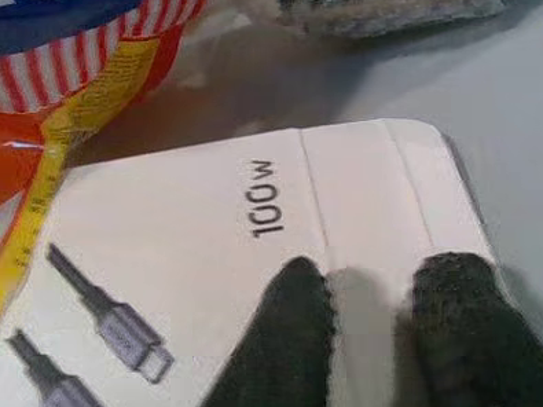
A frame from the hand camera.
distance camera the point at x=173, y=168 5.8 in
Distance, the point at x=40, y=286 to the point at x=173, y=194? 1.4 in
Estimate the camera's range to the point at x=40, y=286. 4.9 in
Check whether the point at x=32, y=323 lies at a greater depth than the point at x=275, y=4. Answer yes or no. no
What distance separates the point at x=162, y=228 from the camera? 5.1 in
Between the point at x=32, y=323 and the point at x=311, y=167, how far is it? 2.8 in
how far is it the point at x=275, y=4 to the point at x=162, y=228 3.0 in
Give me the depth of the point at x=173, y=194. 5.5 in
